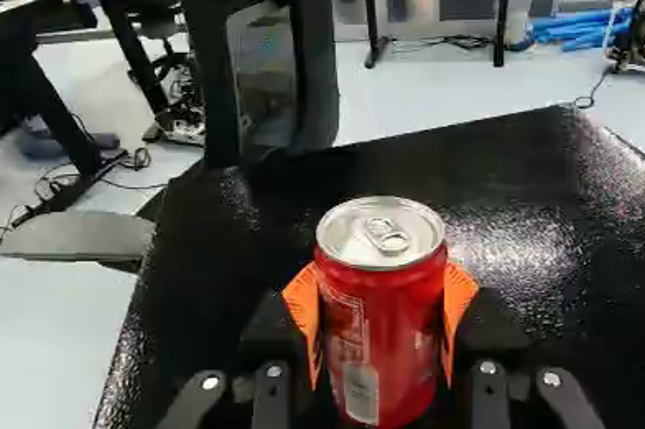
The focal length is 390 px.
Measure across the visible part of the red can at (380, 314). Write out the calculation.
True size ≈ 11.3 cm
Opposite edges: (380, 198), (380, 428)
Apparent size = 428 − 198 = 230 px
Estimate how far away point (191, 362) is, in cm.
25.2
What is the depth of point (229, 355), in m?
0.26
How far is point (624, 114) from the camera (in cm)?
202.6
